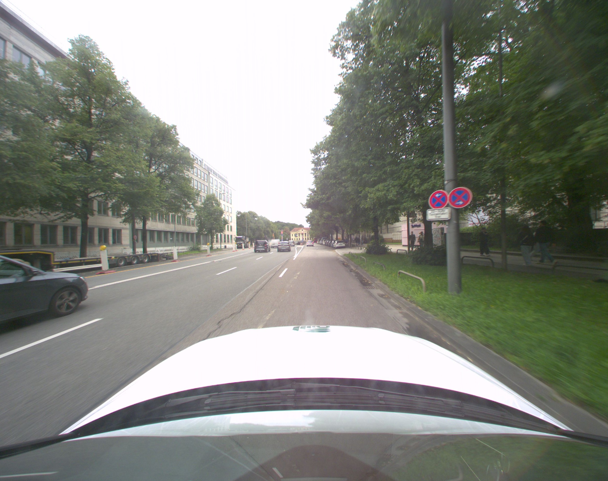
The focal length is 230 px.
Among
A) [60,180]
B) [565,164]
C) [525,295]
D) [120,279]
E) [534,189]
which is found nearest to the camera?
[565,164]

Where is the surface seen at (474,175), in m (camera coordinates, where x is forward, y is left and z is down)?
(7.05, -5.16, -1.96)

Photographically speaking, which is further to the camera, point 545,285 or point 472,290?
point 545,285

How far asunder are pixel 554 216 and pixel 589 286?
44.6 feet

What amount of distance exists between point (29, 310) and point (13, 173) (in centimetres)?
1193

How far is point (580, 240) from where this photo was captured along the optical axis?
13310 mm

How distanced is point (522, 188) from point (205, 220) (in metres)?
47.6

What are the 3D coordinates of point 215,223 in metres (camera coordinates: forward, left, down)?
(45.62, 18.57, -3.14)

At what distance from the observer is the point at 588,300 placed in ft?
13.4

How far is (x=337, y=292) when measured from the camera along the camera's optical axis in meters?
6.64

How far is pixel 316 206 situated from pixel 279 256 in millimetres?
7443

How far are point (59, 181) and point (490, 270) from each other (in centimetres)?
2398

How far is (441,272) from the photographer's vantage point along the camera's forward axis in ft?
26.7

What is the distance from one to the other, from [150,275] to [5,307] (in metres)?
7.00

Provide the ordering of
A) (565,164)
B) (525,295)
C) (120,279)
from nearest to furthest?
(565,164), (525,295), (120,279)

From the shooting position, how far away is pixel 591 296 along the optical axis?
420cm

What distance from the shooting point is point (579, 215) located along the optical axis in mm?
13435

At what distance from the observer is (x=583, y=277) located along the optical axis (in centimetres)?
613

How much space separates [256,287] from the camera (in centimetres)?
744

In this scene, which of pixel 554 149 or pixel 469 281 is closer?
pixel 554 149

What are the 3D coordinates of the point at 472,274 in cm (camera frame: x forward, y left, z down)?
(751, -543, 114)

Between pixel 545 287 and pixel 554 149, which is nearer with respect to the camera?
pixel 554 149

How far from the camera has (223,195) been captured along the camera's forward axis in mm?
70092
